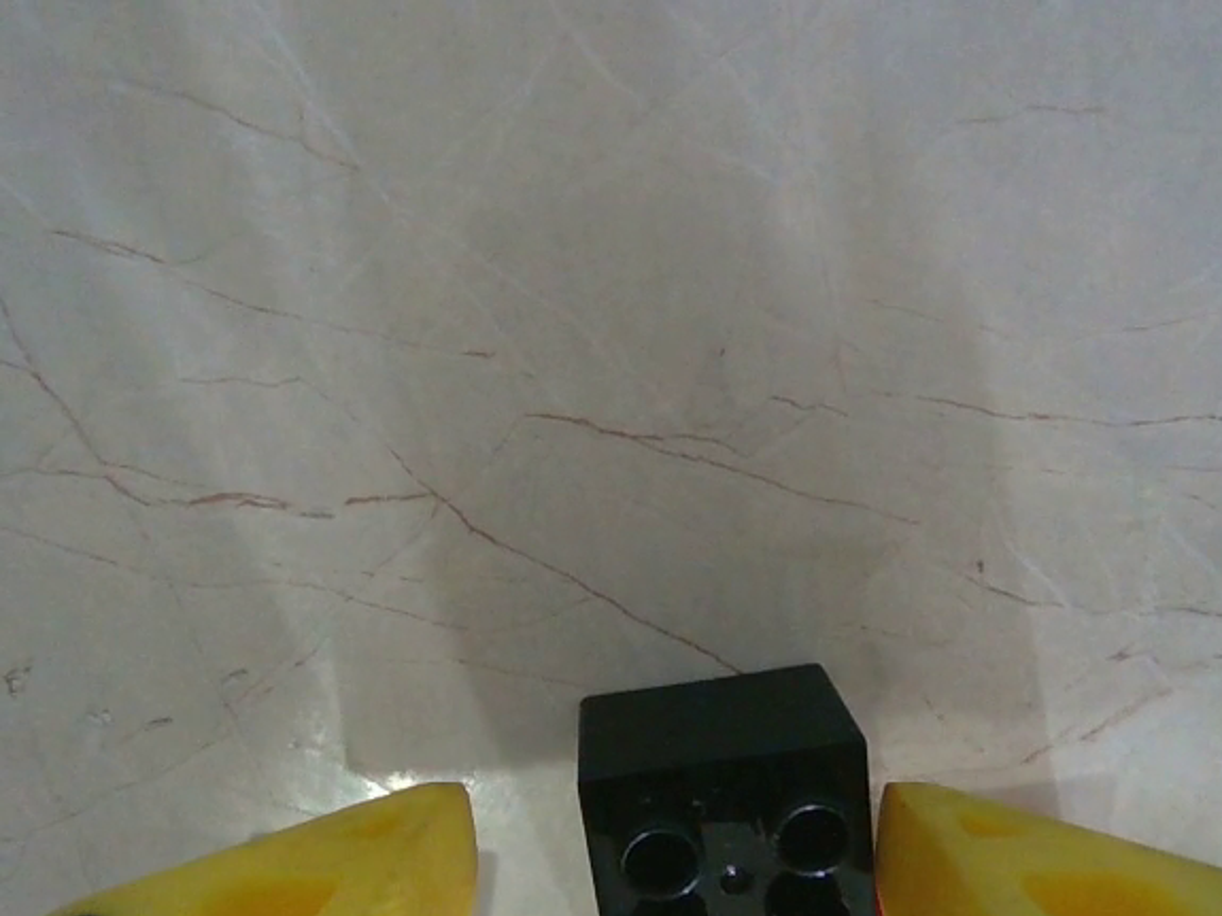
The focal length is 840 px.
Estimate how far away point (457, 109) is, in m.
0.09
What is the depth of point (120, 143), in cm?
8.6
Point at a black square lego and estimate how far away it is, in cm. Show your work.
Pixel: (723, 819)
Endpoints: (593, 875), (871, 839)
Size in the image = sqrt((871 - 593)^2 + (875 - 839)^2) = 280 px
Physical size: about 3.1 cm
Distance = focal length * physical size / size in the image = 840 * 3.1 / 280 = 9.3 cm
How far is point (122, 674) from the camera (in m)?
0.10
